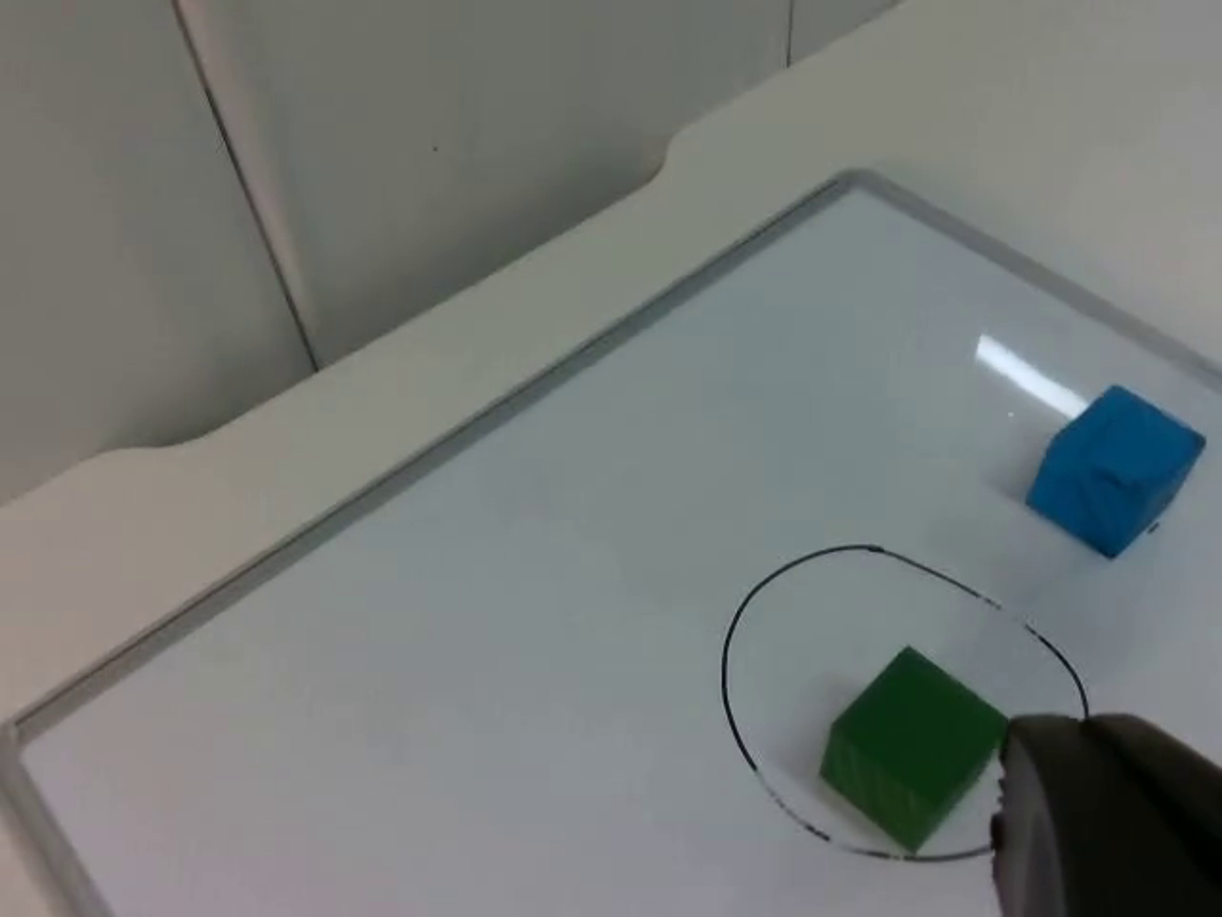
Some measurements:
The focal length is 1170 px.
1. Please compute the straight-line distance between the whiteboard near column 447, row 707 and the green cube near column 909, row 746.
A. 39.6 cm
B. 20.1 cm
B.
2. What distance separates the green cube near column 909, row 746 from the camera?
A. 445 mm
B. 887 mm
A.
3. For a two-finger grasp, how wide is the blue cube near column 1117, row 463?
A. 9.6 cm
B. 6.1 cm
B.
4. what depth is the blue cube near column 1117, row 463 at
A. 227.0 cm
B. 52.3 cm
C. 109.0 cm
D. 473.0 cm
B.
